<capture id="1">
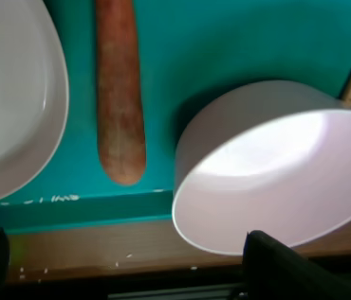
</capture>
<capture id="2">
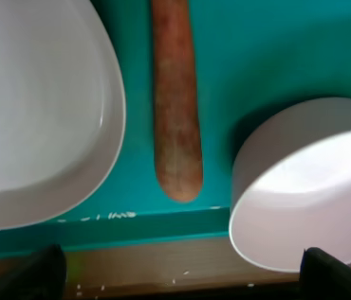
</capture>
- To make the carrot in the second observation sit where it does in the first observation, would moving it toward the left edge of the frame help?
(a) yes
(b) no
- (a)
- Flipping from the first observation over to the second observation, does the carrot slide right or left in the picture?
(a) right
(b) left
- (a)
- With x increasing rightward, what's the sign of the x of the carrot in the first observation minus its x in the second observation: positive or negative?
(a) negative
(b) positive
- (a)
